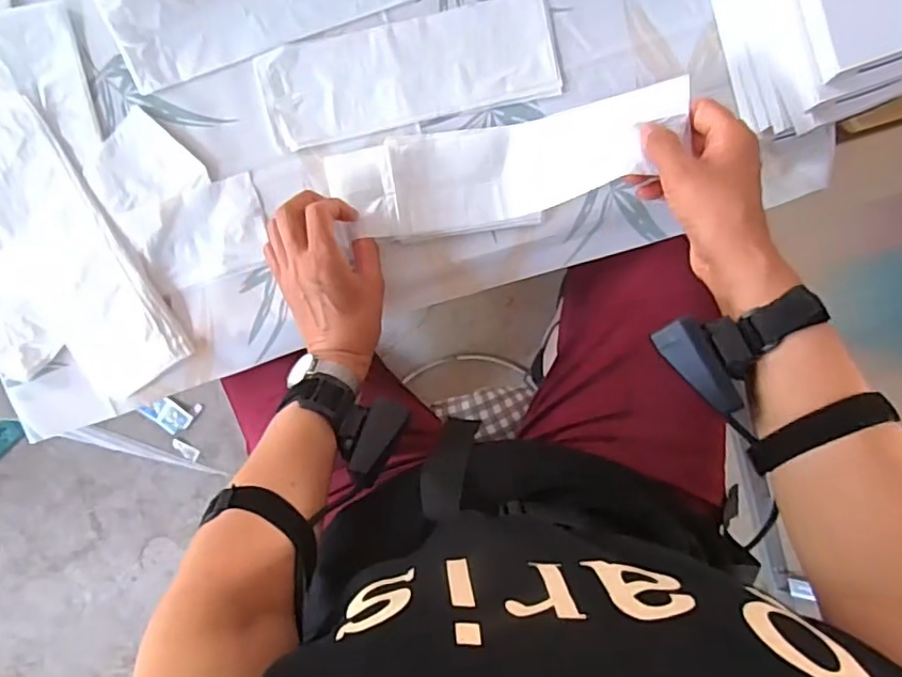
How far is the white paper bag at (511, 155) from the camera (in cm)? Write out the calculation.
Edges: (327, 192), (688, 116)
True size: about 30.6 cm
Size in the image = sqrt((688 - 327)^2 + (192 - 116)^2) = 369 px
Focal length: about 610 px
Depth = focal length * true size / size in the image = 610 * 30.6 / 369 = 50.6 cm
